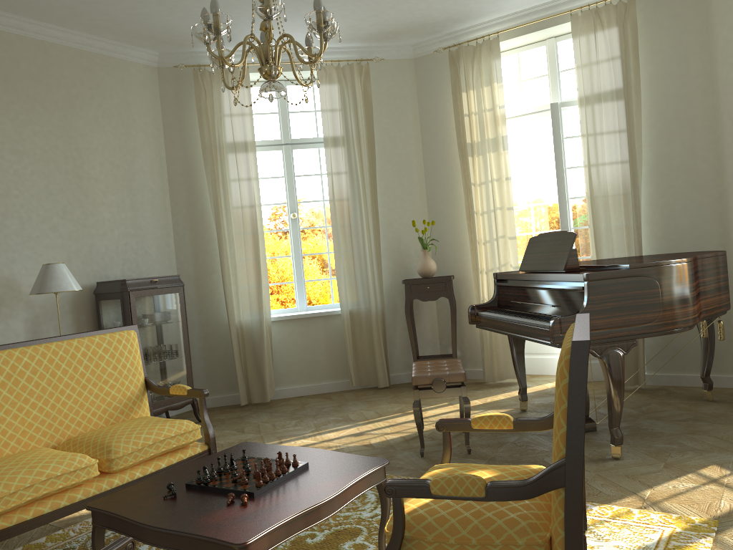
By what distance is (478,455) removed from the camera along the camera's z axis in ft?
13.8

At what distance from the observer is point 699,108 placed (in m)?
5.37

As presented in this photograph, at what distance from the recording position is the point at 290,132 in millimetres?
6955

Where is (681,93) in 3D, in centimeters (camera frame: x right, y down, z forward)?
(270, -156, 544)

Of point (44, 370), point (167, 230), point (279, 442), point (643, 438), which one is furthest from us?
point (167, 230)

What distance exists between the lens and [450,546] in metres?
1.85

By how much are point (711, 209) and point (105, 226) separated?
534 cm

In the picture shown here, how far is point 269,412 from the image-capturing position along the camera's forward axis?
6.05 meters

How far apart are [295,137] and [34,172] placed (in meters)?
2.69

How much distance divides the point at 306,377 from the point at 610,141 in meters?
3.75

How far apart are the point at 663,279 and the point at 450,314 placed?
123 inches

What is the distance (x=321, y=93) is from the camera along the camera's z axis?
6.53m

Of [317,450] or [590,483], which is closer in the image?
[317,450]

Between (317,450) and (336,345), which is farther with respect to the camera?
(336,345)

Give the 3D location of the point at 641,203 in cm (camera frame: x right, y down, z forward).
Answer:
(246, -64, 568)

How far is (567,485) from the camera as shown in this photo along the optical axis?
1.70 m

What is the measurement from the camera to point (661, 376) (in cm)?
567

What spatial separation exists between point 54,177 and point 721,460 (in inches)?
214

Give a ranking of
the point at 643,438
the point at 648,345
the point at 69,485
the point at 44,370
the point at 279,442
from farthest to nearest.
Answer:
the point at 648,345, the point at 279,442, the point at 643,438, the point at 44,370, the point at 69,485

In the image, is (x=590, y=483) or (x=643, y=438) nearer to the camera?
(x=590, y=483)

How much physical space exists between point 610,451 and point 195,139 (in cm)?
482

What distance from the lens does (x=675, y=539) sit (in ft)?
9.14

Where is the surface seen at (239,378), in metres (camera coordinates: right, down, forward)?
(-1.27, 1.03, 6.34)
